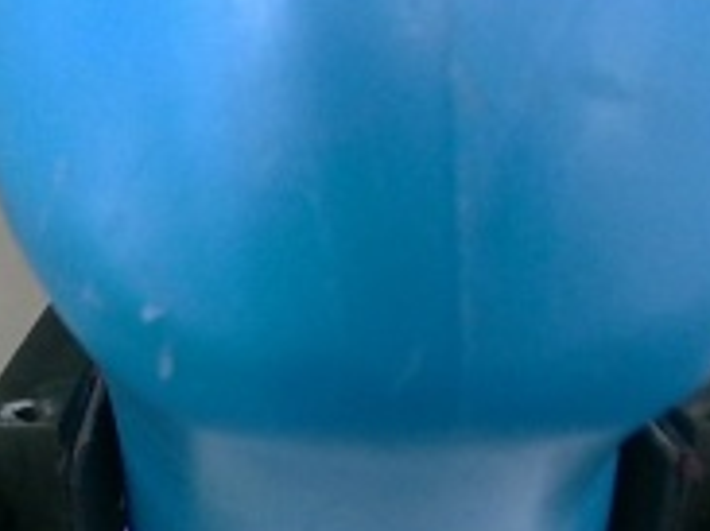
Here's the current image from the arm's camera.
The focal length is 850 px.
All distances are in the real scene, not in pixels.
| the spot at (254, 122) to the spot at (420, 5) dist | 1.0 cm. |
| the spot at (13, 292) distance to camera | 130.9 cm. |
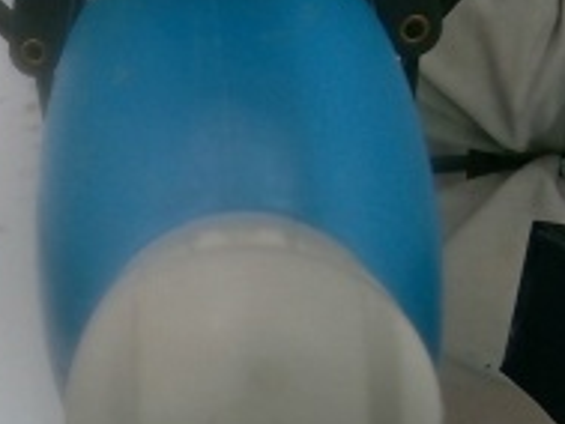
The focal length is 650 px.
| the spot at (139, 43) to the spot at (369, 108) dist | 2.4 cm. |
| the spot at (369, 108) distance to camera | 6.4 cm. |
